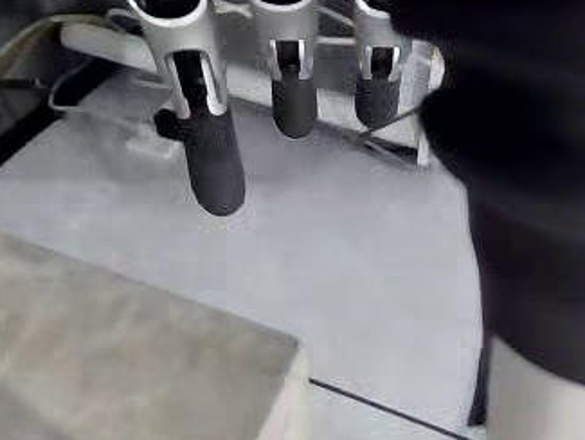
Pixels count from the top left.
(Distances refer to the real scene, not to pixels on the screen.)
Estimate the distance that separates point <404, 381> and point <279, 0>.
61.4 cm.
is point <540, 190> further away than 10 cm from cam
No.
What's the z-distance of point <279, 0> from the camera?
12.7 cm.
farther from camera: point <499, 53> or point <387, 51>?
Point <387, 51>.
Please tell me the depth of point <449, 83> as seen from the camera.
7.0 cm.
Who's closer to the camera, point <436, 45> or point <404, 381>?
Point <436, 45>.
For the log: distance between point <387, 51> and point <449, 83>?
8.1 cm.
